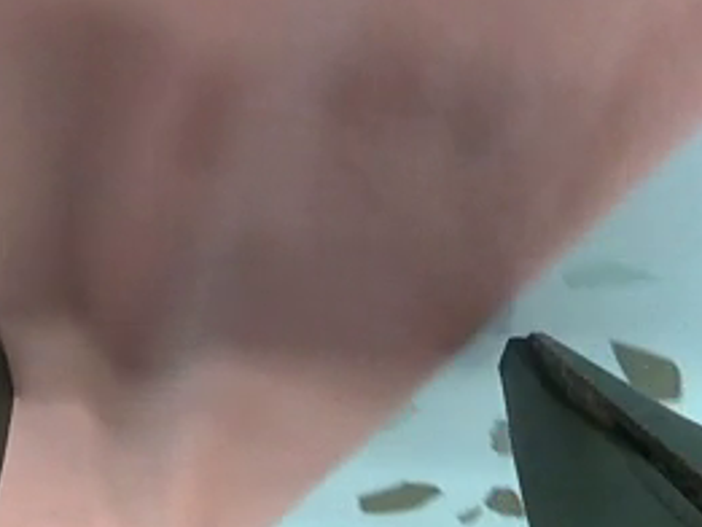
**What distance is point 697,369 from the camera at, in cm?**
16.7

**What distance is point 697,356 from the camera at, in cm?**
16.5

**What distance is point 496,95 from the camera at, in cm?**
12.8

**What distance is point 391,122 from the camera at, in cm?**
12.9

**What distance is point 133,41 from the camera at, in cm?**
11.7

